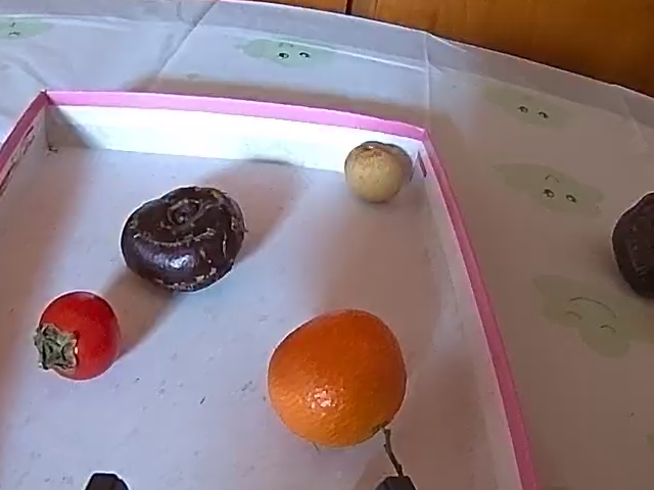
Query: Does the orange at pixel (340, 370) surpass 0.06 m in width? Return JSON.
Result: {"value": false}
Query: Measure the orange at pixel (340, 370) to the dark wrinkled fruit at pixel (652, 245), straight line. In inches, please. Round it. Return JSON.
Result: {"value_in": 8}
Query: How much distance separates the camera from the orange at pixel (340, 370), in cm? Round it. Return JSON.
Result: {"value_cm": 17}
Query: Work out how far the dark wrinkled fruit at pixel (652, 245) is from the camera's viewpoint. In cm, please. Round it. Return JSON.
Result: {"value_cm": 25}
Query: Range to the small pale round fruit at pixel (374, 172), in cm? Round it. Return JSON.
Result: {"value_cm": 27}
